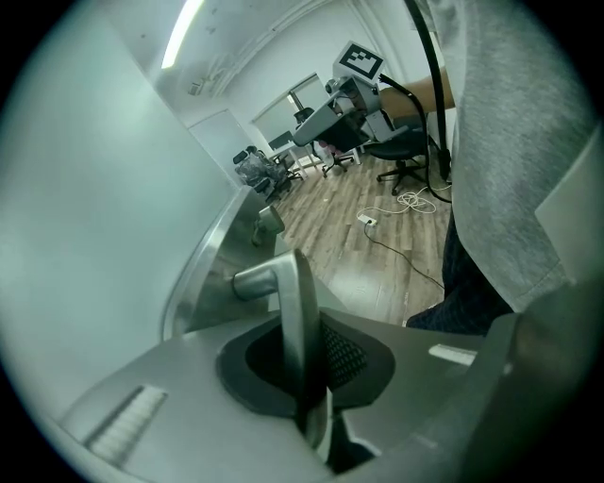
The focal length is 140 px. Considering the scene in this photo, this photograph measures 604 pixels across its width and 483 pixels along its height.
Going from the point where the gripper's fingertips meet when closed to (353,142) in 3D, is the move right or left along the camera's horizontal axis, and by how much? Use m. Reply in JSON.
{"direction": "right", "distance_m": 0.087}

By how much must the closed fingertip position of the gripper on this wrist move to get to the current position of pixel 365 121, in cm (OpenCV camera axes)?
(9.6, -24.5, 7.2)

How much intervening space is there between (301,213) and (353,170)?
1090 millimetres

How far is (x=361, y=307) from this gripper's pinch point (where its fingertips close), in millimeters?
947

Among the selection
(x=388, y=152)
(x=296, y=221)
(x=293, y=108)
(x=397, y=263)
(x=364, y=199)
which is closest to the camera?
(x=397, y=263)

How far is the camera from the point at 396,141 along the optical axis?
111.1 centimetres

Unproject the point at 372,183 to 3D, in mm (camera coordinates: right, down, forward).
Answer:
(880, -682, 1606)

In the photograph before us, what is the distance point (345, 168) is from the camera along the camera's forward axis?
2.175 meters

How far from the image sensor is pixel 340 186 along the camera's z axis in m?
1.935

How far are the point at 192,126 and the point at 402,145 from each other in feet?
11.516

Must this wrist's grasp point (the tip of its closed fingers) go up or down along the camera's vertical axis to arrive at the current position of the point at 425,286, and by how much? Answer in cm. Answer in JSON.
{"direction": "down", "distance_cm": 25.9}

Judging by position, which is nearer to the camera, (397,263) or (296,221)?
(397,263)

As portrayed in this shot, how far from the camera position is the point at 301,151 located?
2919 mm

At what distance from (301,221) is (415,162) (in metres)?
1.501

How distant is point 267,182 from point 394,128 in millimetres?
2731

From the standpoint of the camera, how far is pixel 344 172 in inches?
84.00

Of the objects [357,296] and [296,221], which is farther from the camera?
[296,221]

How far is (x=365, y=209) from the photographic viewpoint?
54.98 inches

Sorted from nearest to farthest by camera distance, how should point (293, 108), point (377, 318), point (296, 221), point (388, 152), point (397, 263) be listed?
point (377, 318) < point (397, 263) < point (388, 152) < point (296, 221) < point (293, 108)

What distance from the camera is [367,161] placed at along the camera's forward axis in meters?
2.001

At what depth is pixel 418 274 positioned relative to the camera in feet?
2.570

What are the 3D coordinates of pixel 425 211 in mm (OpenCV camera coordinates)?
(1080, -229, 1005)

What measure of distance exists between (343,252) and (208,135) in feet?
11.078

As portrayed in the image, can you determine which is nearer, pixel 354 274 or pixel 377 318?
pixel 377 318

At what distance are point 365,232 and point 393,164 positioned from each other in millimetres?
1245

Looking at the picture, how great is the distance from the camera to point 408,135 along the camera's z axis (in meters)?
0.943

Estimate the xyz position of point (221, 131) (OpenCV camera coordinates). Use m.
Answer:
(-1.784, -2.356, 2.452)
